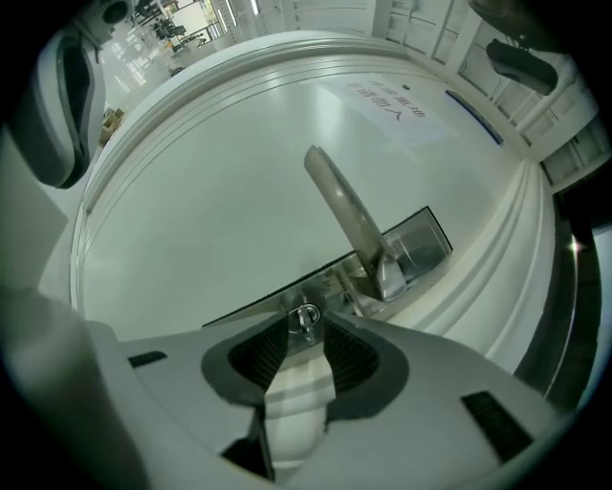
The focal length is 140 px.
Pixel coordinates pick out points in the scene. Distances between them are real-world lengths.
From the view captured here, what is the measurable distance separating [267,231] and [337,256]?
88mm

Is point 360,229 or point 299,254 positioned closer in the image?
point 360,229

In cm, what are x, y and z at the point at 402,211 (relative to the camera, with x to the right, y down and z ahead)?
(12.4, -4.2, 16.6)

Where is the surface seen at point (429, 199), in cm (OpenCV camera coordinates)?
(17.9, -6.4, 16.8)

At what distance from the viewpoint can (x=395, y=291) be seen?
0.094m

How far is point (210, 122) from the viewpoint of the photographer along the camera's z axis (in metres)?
0.261

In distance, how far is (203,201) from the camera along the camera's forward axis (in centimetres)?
19.3

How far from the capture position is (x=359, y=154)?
0.194 m

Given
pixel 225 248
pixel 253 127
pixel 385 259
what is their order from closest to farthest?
pixel 385 259 → pixel 225 248 → pixel 253 127

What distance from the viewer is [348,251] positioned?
0.158 m

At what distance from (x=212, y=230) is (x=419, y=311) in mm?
268

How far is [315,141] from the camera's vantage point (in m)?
0.206

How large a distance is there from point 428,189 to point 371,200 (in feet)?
0.340

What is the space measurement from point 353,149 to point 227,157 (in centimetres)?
21.3

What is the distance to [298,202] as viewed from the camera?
179 mm

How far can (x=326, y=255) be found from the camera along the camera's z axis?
0.159 m

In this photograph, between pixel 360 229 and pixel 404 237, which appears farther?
pixel 404 237

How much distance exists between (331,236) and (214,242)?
0.494 ft

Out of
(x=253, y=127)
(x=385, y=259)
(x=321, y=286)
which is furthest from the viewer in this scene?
(x=253, y=127)

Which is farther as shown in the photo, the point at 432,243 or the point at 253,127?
the point at 253,127

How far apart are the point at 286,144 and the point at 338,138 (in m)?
0.087

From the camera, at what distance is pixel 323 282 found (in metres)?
0.146

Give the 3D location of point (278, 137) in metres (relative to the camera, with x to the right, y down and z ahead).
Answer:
(-0.048, -0.184, 0.215)
